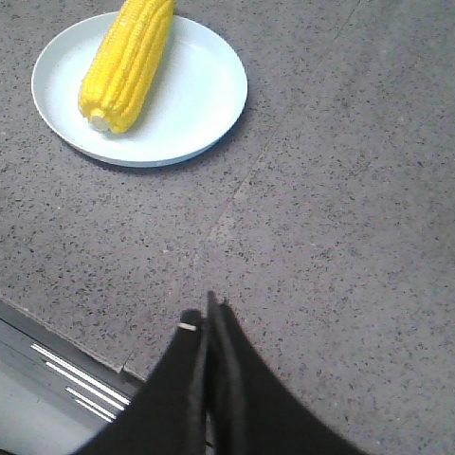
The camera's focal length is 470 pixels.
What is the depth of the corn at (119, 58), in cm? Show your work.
Actual size ~ 5.0 cm
Edges: (98, 50), (155, 72)
Size in pixels = sqrt((155 - 98)**2 + (72 - 50)**2) = 61 px
Depth = focal length * actual size / size in pixels = 470 * 5.0 / 61 = 38.5 cm
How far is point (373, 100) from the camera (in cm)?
44.5
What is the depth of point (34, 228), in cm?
34.3
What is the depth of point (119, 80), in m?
0.364
